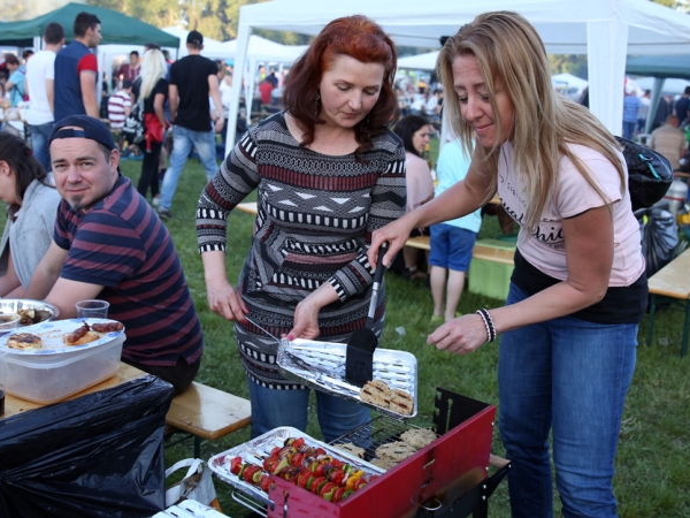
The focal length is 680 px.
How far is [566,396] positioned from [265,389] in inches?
38.5

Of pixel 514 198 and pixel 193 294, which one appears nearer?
pixel 514 198

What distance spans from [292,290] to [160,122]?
22.6 feet

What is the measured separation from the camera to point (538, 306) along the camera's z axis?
5.96 ft

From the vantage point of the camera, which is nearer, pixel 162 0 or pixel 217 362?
pixel 217 362

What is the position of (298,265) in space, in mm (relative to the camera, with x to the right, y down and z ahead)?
(-152, 21, 2198)

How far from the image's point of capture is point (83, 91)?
7.50m

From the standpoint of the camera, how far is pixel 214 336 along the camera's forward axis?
4.86 meters

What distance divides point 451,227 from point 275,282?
3377mm

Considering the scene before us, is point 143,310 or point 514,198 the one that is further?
point 143,310

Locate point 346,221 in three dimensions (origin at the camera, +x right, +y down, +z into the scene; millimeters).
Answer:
(5, -119, 2159)

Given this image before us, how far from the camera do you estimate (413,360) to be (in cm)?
217

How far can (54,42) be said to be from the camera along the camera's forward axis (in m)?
8.18

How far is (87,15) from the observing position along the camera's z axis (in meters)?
7.47

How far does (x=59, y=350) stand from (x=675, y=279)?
15.6ft

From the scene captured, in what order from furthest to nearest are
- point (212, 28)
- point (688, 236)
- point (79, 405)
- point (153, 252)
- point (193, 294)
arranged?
point (212, 28)
point (688, 236)
point (193, 294)
point (153, 252)
point (79, 405)

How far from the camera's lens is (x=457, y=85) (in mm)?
1741

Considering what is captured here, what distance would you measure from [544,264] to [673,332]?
4.33 m

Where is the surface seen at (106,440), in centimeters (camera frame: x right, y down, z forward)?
(-68, 51, 190)

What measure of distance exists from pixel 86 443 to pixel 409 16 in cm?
530

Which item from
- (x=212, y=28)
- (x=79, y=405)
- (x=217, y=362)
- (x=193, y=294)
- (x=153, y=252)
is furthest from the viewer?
(x=212, y=28)

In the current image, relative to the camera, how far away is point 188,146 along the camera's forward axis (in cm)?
828

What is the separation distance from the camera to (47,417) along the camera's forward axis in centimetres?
183
